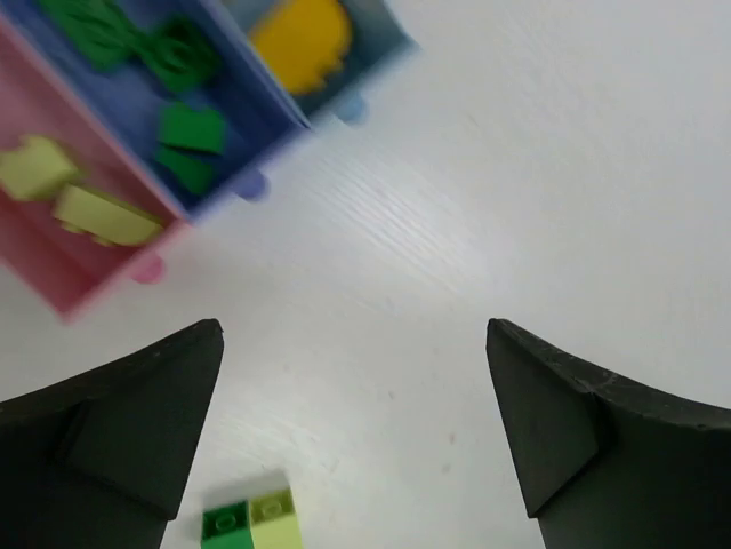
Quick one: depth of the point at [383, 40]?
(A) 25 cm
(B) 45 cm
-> (A)
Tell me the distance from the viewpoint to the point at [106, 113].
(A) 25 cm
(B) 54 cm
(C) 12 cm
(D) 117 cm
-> (A)
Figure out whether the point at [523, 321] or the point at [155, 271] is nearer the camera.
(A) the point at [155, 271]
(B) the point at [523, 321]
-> (A)
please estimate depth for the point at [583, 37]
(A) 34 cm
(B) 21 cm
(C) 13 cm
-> (A)
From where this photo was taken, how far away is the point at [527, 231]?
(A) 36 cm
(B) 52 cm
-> (A)
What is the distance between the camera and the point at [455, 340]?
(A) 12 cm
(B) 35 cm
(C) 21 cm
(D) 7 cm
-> (B)
